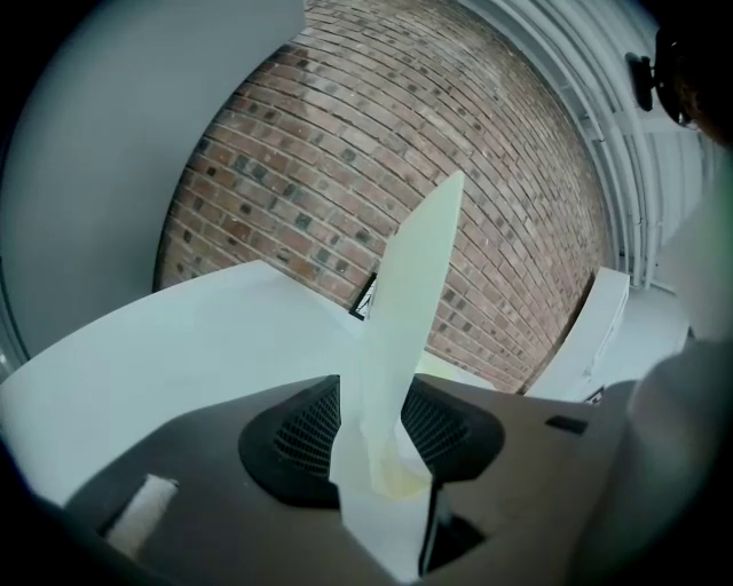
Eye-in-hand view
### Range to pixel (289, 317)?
34.4 cm.

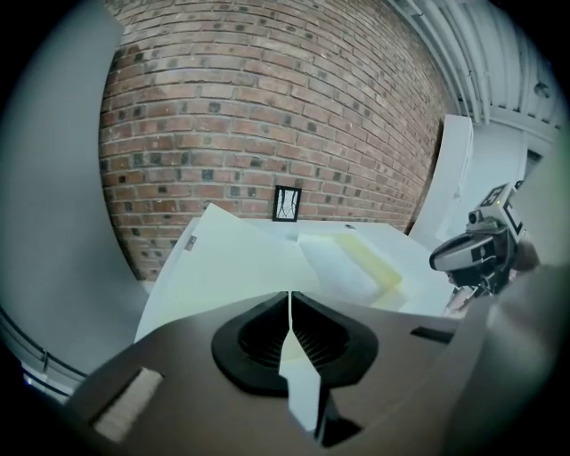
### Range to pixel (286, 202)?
56.5 cm.

